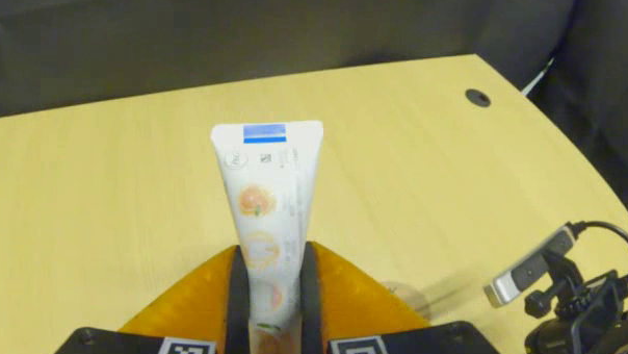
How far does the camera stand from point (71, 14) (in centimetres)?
36.3

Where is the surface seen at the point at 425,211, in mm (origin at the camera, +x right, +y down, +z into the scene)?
(149, 58, 426)

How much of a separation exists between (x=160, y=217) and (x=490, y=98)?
66.8 centimetres

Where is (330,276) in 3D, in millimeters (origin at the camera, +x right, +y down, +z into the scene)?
(7, 46, 127)

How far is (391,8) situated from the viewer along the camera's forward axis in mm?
568

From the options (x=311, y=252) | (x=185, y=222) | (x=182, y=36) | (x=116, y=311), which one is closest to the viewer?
(x=311, y=252)

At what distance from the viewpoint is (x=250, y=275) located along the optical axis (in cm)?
12.9

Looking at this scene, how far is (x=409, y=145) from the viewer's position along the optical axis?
0.505m

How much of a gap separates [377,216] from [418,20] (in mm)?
495

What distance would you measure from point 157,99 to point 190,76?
0.083 meters

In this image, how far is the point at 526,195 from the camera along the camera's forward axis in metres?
0.462

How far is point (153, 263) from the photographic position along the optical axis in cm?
32.9

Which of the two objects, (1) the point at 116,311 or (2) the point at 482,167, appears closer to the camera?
(1) the point at 116,311

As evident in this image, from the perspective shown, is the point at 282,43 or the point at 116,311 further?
the point at 282,43

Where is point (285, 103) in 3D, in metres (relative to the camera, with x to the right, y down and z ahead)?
(-0.048, -0.139, 0.540)

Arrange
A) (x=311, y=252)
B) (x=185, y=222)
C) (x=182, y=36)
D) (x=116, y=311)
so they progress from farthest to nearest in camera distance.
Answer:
(x=182, y=36), (x=185, y=222), (x=116, y=311), (x=311, y=252)

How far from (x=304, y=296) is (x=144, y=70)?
21.57 inches

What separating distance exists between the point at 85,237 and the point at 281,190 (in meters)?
0.337

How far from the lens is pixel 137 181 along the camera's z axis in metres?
0.397

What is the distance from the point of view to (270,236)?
12.6 cm

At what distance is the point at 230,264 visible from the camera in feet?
0.432

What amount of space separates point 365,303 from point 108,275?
1.050ft

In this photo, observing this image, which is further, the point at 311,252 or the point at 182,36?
the point at 182,36
